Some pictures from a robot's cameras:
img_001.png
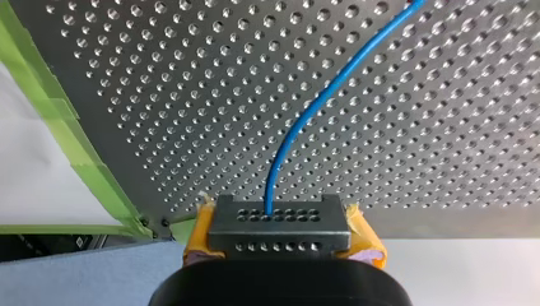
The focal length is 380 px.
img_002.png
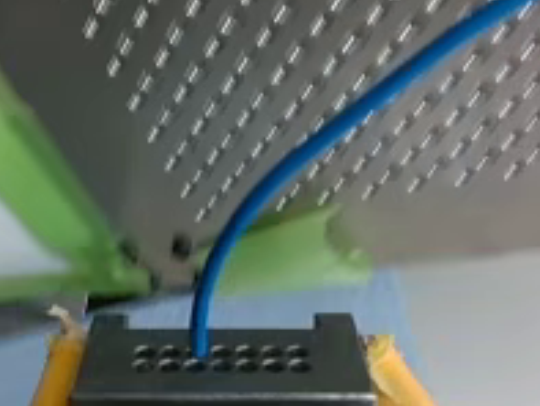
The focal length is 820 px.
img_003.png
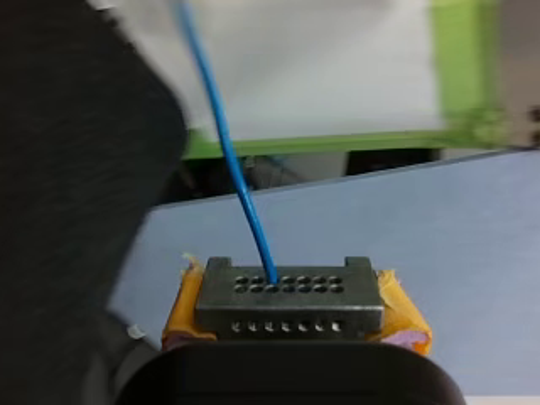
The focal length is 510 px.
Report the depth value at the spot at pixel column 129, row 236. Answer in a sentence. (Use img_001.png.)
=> Along the camera's viewing axis, the spot at pixel column 129, row 236 is 55 centimetres out.
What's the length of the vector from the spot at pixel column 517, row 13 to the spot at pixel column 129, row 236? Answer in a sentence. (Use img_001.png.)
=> A string stretched from the spot at pixel column 517, row 13 to the spot at pixel column 129, row 236 would measure 51 centimetres.
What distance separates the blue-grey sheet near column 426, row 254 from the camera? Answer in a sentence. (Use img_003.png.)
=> The camera sees the blue-grey sheet near column 426, row 254 at a depth of 55 centimetres.
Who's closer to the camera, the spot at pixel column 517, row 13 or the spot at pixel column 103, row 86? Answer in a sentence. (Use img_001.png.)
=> Between the spot at pixel column 517, row 13 and the spot at pixel column 103, row 86, the lens is nearest to the spot at pixel column 517, row 13.
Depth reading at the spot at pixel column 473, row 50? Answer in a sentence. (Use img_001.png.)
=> The image puts the spot at pixel column 473, row 50 at a depth of 28 centimetres.
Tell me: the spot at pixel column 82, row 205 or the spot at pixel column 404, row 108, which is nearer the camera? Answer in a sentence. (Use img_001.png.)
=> Measured from the camera, the closer of the spot at pixel column 82, row 205 and the spot at pixel column 404, row 108 is the spot at pixel column 404, row 108.
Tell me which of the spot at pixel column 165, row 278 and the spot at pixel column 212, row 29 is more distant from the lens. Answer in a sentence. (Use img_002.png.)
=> As for the spot at pixel column 165, row 278 and the spot at pixel column 212, row 29, the farther away is the spot at pixel column 165, row 278.
